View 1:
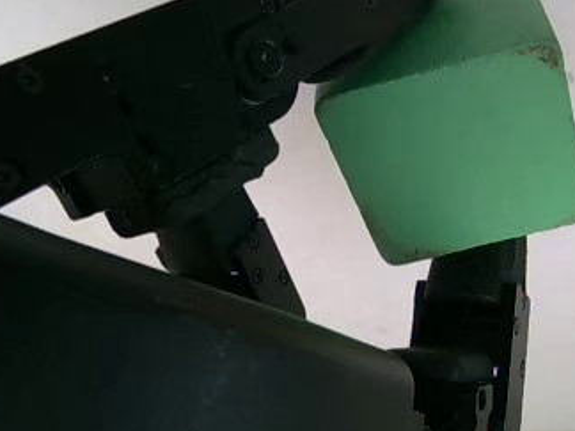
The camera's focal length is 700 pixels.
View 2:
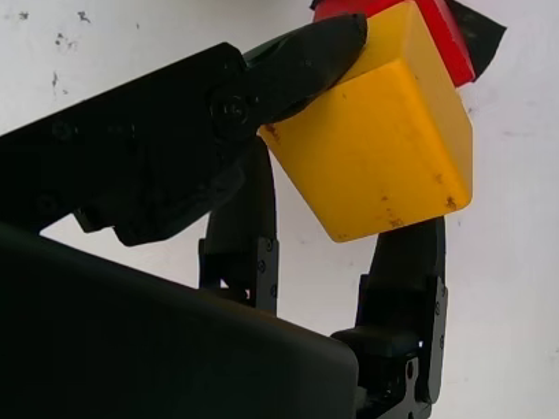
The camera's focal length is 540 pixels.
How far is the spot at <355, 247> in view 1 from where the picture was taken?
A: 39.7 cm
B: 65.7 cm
A
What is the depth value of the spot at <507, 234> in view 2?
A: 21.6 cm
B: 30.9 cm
B
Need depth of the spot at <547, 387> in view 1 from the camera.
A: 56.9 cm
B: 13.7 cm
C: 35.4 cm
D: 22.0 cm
A
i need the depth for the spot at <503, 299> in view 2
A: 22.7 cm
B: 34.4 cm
B
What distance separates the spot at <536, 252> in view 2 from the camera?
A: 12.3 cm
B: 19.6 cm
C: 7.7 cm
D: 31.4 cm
D
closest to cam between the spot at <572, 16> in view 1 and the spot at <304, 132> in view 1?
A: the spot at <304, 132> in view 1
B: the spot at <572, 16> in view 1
B
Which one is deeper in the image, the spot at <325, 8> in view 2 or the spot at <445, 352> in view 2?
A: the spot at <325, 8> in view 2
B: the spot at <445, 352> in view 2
B
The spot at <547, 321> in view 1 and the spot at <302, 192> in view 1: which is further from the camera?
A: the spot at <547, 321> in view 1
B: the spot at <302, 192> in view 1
A
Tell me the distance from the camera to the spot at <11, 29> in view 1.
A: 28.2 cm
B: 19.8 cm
A
